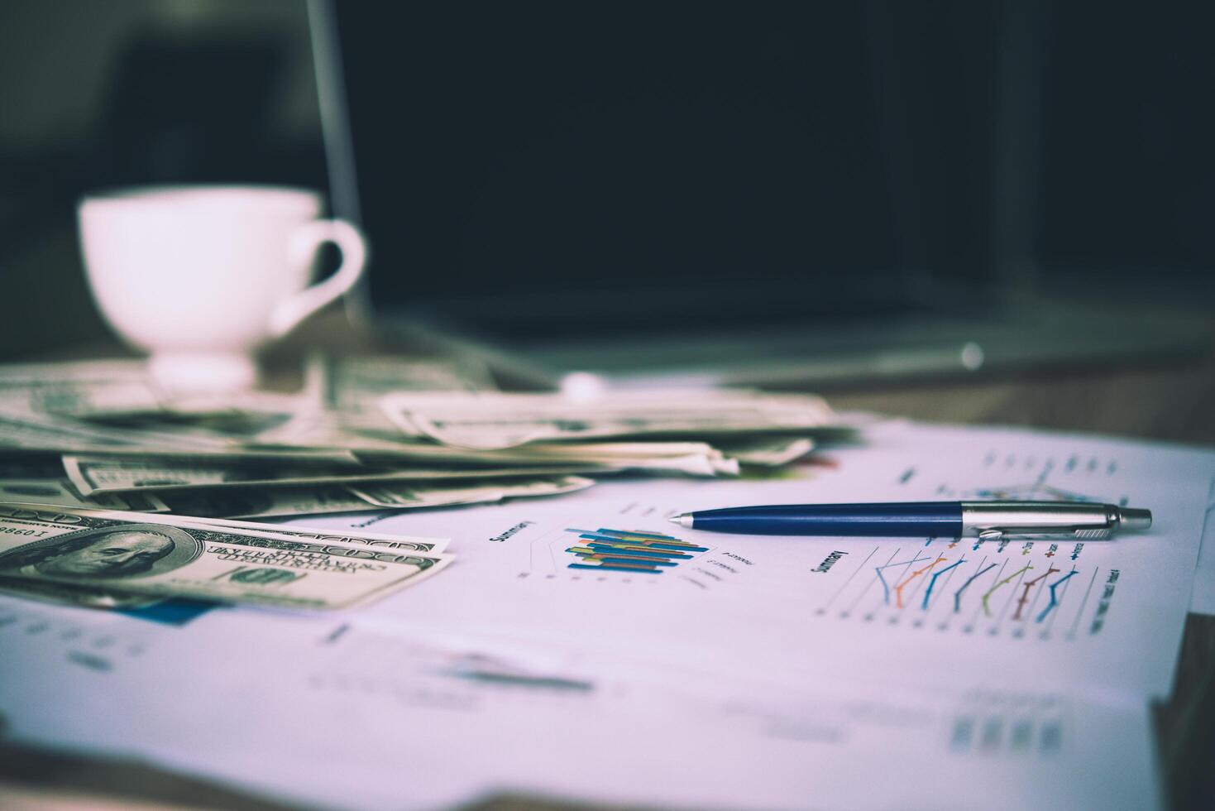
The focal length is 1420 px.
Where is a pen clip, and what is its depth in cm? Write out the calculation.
Position in the image: (1044, 533)
Edges: (978, 534), (1111, 533)
Span in pixels = √((1111 - 978)² + (534 - 533)²) = 133 px
True span ≈ 3.5 cm
Distance from the camera = focal length × true span / span in pixels = 1420 × 3.5 / 133 = 37.4 cm
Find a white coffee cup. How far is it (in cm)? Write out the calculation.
Position in the image: (210, 274)
Edges: (88, 279), (363, 264)
Span in pixels = √((363 - 88)² + (279 - 264)²) = 275 px
True span ≈ 11.5 cm
Distance from the camera = focal length × true span / span in pixels = 1420 × 11.5 / 275 = 59.4 cm
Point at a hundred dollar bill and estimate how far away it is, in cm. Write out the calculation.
Position in the image: (256, 474)
Edges: (70, 474), (603, 467)
Span in pixels = √((603 - 70)² + (474 - 467)²) = 533 px
True span ≈ 15.6 cm
Distance from the camera = focal length × true span / span in pixels = 1420 × 15.6 / 533 = 41.6 cm
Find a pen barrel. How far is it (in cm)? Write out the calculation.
Position in the image: (839, 520)
Edges: (693, 520), (960, 518)
Span in pixels = √((960 - 693)² + (520 - 518)²) = 267 px
True span ≈ 7.0 cm
Distance from the camera = focal length × true span / span in pixels = 1420 × 7.0 / 267 = 37.2 cm
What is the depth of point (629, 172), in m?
0.729
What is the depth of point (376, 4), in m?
0.674
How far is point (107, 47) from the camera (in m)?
0.717
